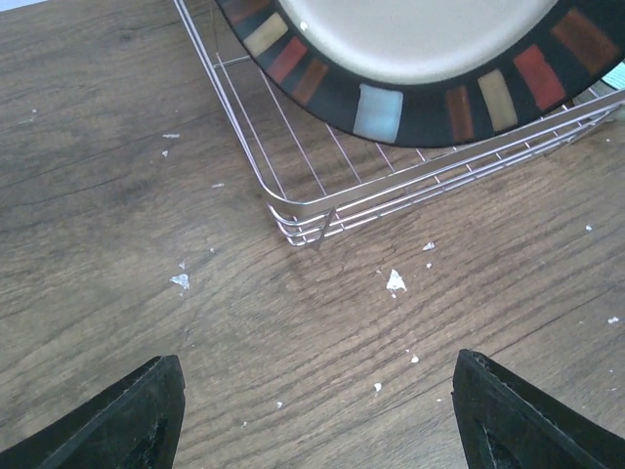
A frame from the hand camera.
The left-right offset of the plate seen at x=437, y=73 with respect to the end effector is 61 mm to the right.
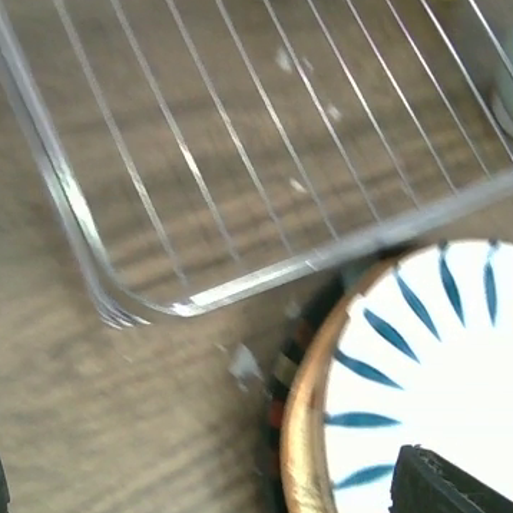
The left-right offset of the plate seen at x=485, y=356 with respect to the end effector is 146 mm to the right.
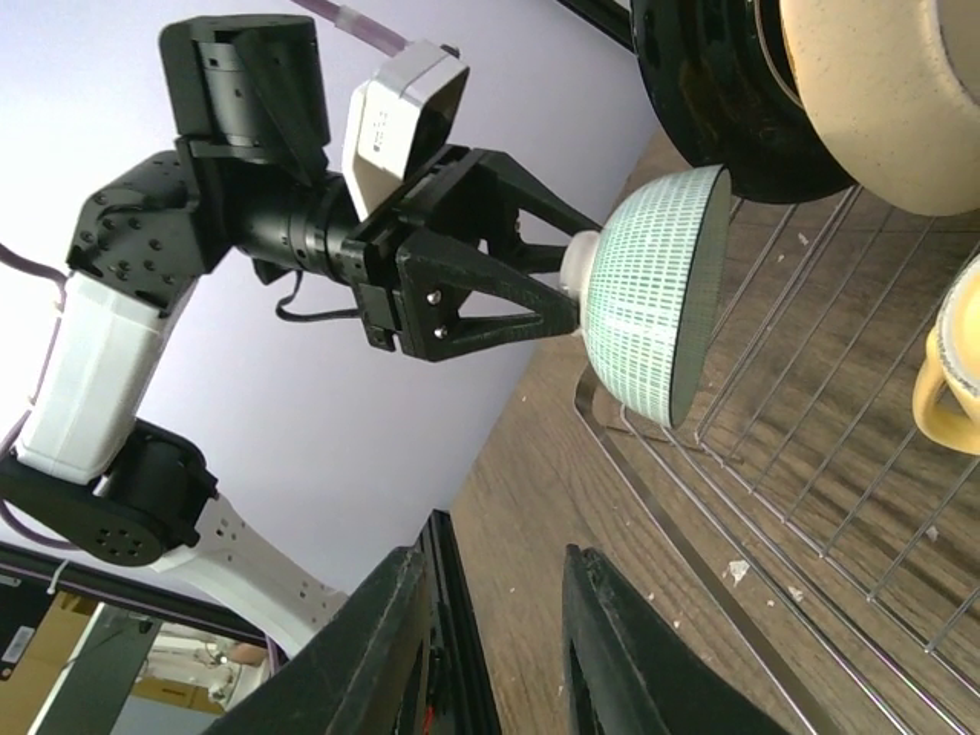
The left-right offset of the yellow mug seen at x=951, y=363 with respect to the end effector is 119 mm to the right.
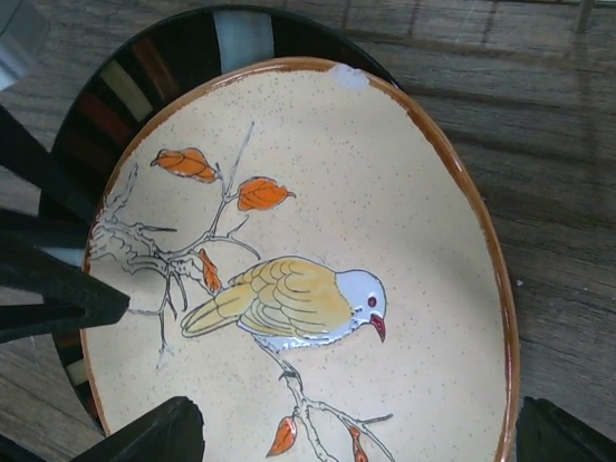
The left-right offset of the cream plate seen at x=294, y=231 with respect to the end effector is 29 mm to the left.
